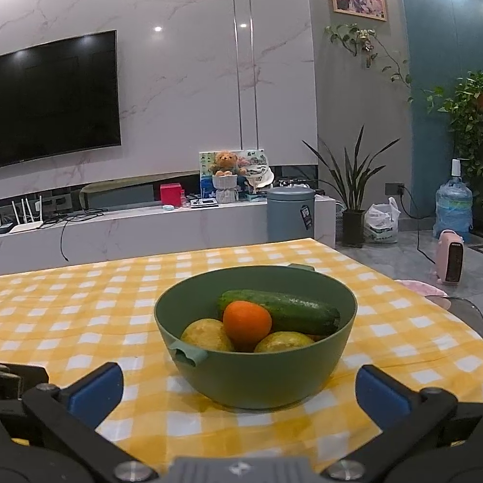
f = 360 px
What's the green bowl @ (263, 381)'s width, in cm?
The real-world width of the green bowl @ (263, 381) is close to 15.6 cm.
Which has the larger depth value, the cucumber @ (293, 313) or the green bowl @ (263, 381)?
As for the cucumber @ (293, 313) and the green bowl @ (263, 381), the farther away is the cucumber.
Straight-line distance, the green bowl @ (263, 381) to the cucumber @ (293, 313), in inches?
In the real scene, the green bowl @ (263, 381) and the cucumber @ (293, 313) are separated by 3.1 in, point to point.
